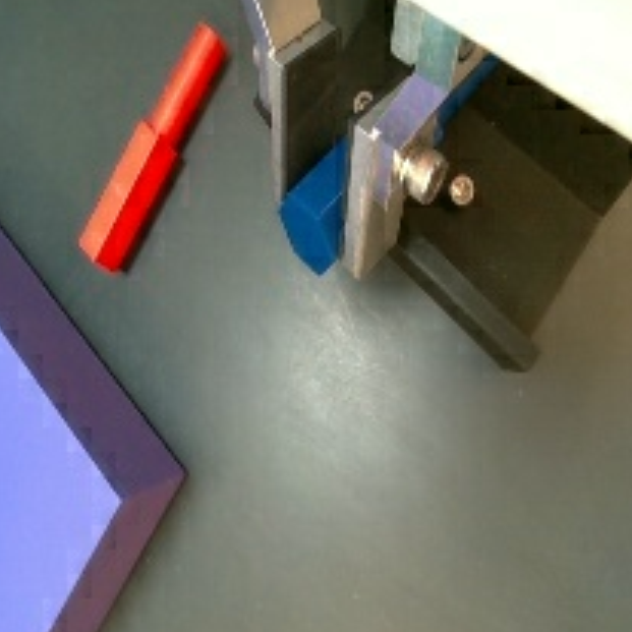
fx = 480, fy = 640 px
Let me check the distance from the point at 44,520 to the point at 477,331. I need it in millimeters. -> 174 mm
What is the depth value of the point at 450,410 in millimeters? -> 203 mm
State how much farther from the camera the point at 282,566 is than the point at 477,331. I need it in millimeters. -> 45 mm
